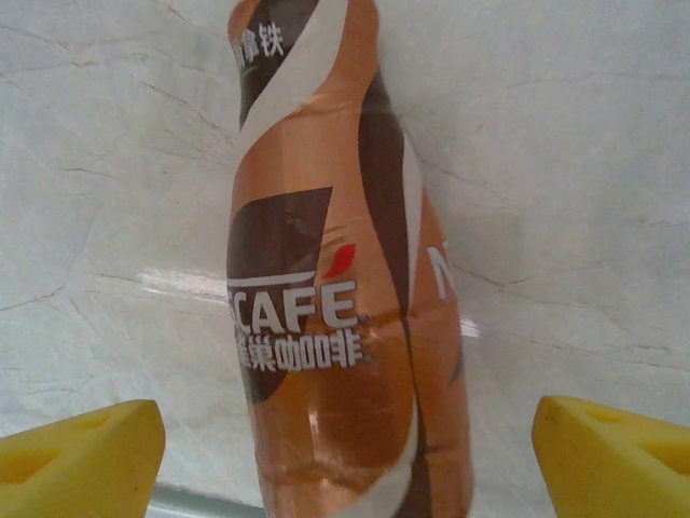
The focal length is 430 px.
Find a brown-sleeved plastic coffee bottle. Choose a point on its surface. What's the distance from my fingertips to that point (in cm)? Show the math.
Where the fingertips would meet: pixel (346, 420), depth ≈ 9.3 cm
Brown-sleeved plastic coffee bottle: pixel (325, 303), depth ≈ 8.6 cm
Forward = object depth - fingertip depth = 8.6 - 9.3 = -0.7 cm
Right of the fingertips ≈ -0.5 cm
Down from the fingertips ≈ -2.6 cm
Distance = √(forward² + right² + down²) = √((-0.7)² + (-0.5)² + (-2.6)²) = 2.7 cm
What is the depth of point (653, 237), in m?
0.13
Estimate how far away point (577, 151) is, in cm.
12.3
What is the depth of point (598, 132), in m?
0.12
